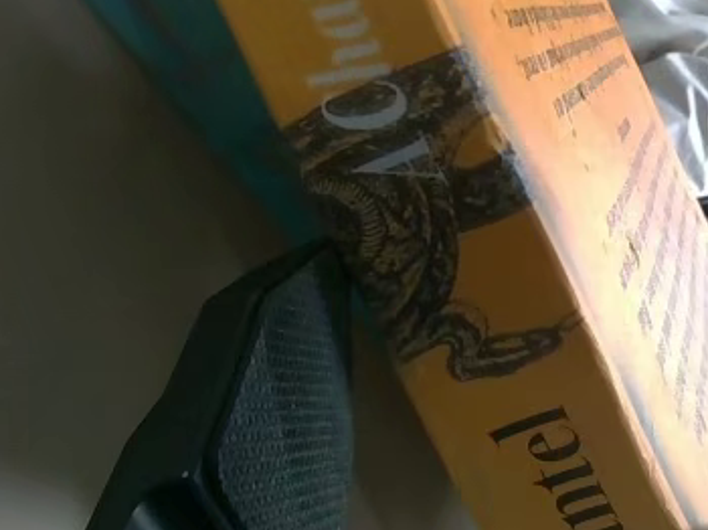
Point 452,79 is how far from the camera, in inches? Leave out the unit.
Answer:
3.3
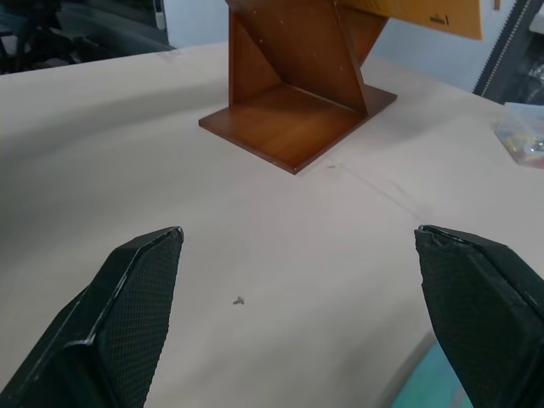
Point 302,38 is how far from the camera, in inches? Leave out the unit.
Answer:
15.6
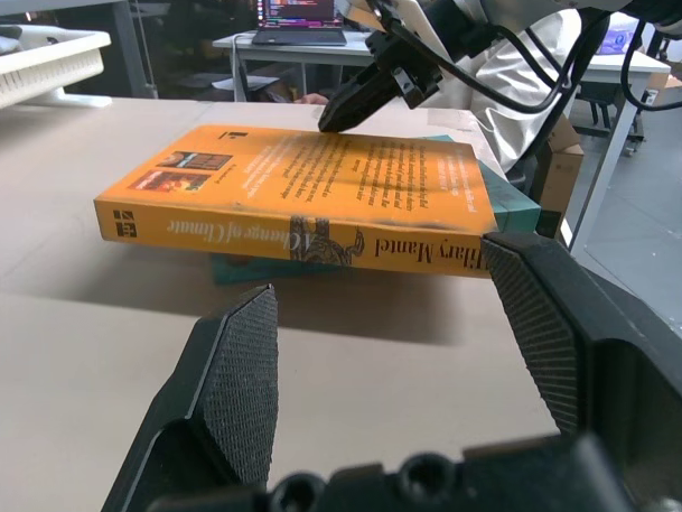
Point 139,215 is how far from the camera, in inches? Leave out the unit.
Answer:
9.7
